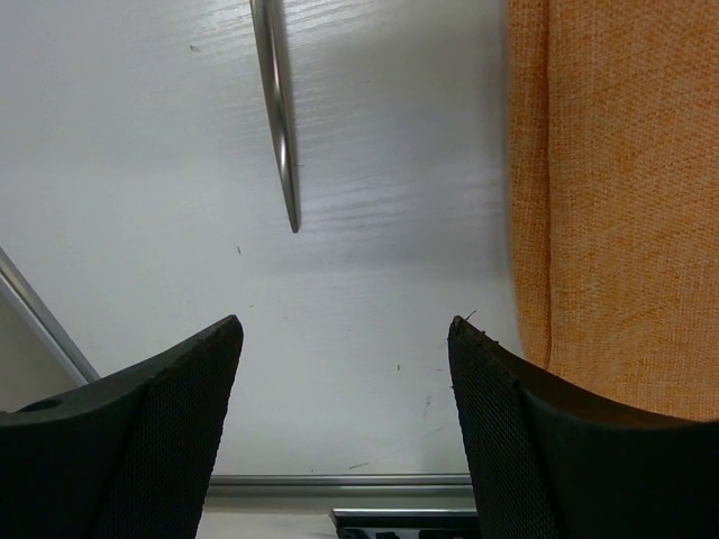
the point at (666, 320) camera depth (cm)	20.2
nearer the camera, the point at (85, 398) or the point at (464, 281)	point at (85, 398)
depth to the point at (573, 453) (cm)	6.2
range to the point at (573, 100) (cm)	14.0
